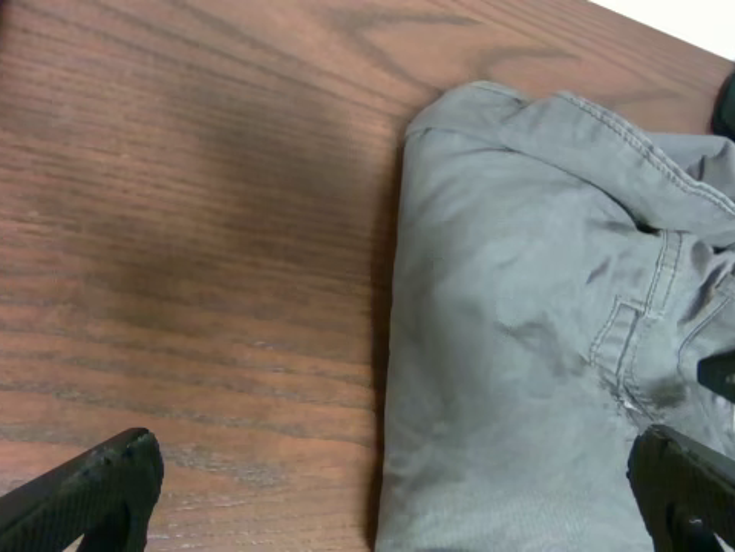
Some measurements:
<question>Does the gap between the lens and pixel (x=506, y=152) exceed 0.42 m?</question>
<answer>No</answer>
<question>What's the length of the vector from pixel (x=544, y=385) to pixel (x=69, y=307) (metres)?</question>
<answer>0.210 m</answer>
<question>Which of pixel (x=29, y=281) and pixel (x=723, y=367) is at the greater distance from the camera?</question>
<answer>Pixel (x=723, y=367)</answer>
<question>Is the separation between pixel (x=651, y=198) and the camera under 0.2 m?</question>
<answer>No</answer>
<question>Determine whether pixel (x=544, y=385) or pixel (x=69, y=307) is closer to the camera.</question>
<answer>Pixel (x=69, y=307)</answer>
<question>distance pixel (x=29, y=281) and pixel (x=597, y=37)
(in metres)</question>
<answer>0.417 m</answer>
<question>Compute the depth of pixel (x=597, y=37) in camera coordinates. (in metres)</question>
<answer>0.388 m</answer>
